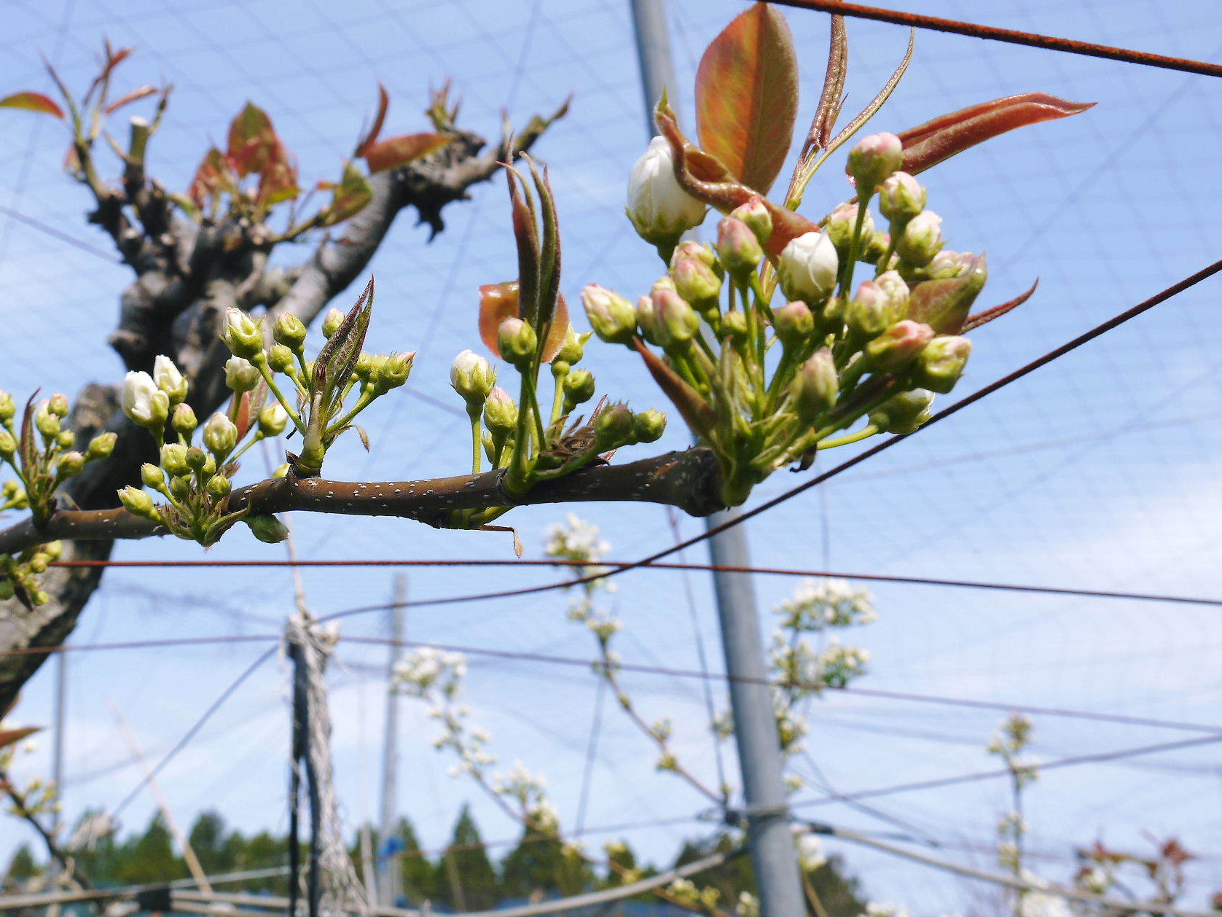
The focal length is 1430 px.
(1) Does the cluster of flower buds at <812, 318> fit in 100 millimeters of space side to side? Write 1 for yes and 0 for no.
Solution: 1
(2) Give your best guess for how wide the pink-tipped flower bud at <660, 197> is. Give it in mm.
Solution: 15
(3) length the pink-tipped flower bud at <660, 197> please
Give it in mm.
Solution: 24
(4) how far apart the branch with lenticels at <344, 501> and the pink-tipped flower bud at <660, 197>
Give it in mm.
Solution: 102
